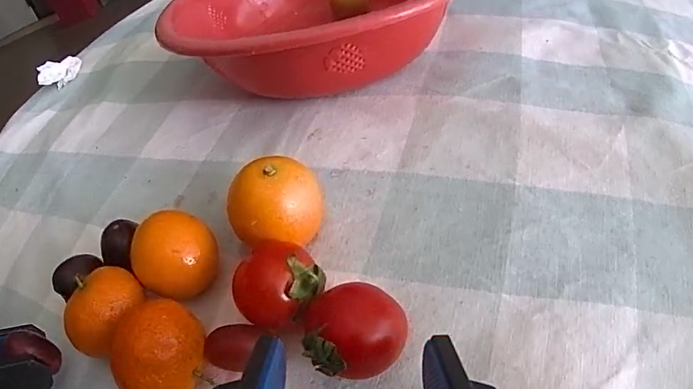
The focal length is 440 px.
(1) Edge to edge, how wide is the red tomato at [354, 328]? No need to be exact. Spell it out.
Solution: Three centimetres
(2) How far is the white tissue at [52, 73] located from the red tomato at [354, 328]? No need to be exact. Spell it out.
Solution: Forty centimetres
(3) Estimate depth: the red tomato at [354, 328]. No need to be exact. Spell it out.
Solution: Thirteen centimetres
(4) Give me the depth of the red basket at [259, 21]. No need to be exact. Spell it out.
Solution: Thirty centimetres
